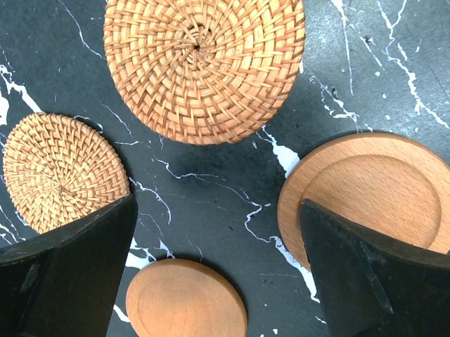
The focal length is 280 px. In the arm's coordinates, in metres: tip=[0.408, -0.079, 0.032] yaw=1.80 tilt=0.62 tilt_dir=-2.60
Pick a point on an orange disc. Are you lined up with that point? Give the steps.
Orange disc: pixel (177, 298)
Where the gripper would land, going straight down: (223, 192)
Offset right in the image ≈ -0.031 m
Offset up in the image ≈ -0.079 m
Image right, in the arm's axes = (cos(yaw), sin(yaw)) = (cos(1.80), sin(1.80)) = (-0.227, 0.974)
Image up, in the arm's axes = (-sin(yaw), cos(yaw)) = (-0.974, -0.227)
Move = offset right * image right + offset up * image up = -0.031 * (-0.227, 0.974) + (-0.079) * (-0.974, -0.227) = (0.084, -0.012) m
New position = tip + move = (0.408, -0.079) + (0.084, -0.012) = (0.492, -0.091) m
Distance to move = sqrt(0.084^2 + (-0.012)^2) = 0.085 m
Lined up (within 0.02 m)? 0.085 >= 0.02, so no
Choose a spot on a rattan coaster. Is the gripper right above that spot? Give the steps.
Rattan coaster: pixel (204, 69)
Where the gripper would land, going straight down: (223, 192)
Offset right in the image ≈ -0.009 m
Offset up in the image ≈ 0.070 m
Image right, in the arm's axes = (cos(yaw), sin(yaw)) = (cos(1.80), sin(1.80)) = (-0.227, 0.974)
Image up, in the arm's axes = (-sin(yaw), cos(yaw)) = (-0.974, -0.227)
Move = offset right * image right + offset up * image up = -0.009 * (-0.227, 0.974) + 0.070 * (-0.974, -0.227) = (-0.066, -0.025) m
New position = tip + move = (0.408, -0.079) + (-0.066, -0.025) = (0.342, -0.104) m
Distance to move = sqrt((-0.066)^2 + (-0.025)^2) = 0.071 m
Lined up (within 0.02 m)? 0.071 >= 0.02, so no
